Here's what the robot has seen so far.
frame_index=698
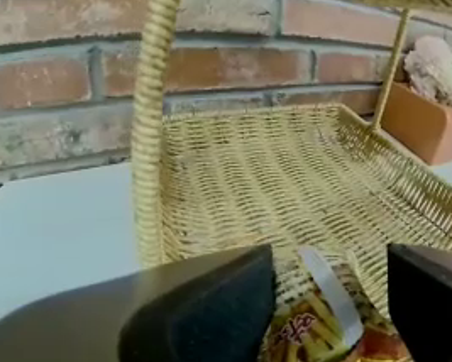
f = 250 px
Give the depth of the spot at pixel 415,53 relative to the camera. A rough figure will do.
28 centimetres
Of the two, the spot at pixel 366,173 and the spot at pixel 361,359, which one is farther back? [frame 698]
the spot at pixel 366,173
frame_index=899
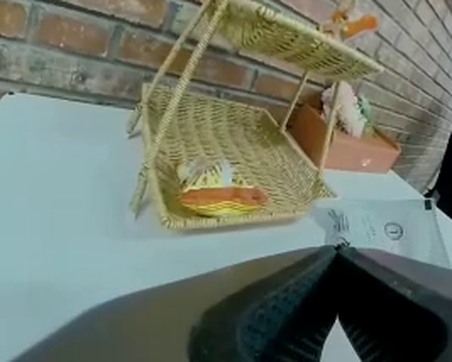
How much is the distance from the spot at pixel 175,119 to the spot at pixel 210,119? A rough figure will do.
6 centimetres
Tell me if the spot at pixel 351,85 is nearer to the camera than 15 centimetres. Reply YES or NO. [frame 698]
NO
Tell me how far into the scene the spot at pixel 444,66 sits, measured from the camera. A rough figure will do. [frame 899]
66 centimetres
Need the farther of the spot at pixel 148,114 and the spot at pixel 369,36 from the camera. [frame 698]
the spot at pixel 369,36
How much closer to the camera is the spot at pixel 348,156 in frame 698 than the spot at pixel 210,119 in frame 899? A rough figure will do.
17 centimetres
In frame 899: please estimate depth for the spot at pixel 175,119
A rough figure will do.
39 centimetres
